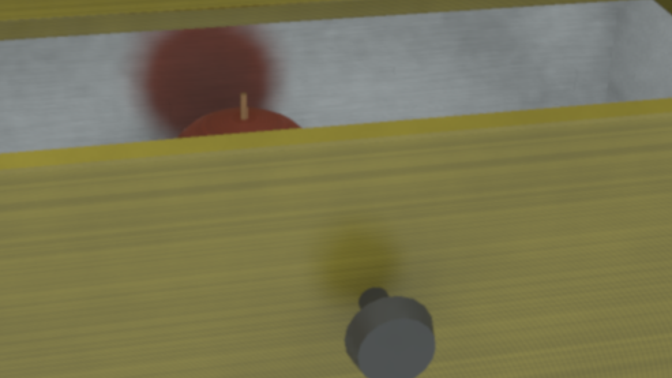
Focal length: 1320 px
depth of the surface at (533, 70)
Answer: About 0.595m
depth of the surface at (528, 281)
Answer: About 0.426m
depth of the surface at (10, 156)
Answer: About 0.374m
